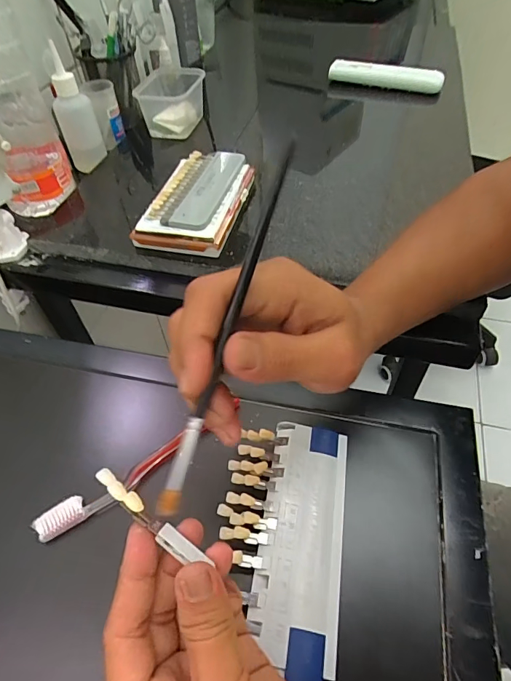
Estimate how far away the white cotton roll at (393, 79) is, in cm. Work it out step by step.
Edges: (328, 71), (444, 84)
Physical size parallel to the image plane ≈ 18.7 cm
Size in pixels = √((444 - 328)² + (84 - 71)²) = 117 px
Focal length ≈ 420 px
Depth = focal length × physical size / size in pixels = 420 × 18.7 / 117 = 67.1 cm
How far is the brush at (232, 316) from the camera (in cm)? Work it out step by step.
Edges: (288, 145), (164, 517)
Physical size parallel to the image plane ≈ 18.2 cm
Size in pixels = √((288 - 164)² + (517 - 145)²) = 392 px
Depth = focal length × physical size / size in pixels = 420 × 18.2 / 392 = 19.5 cm
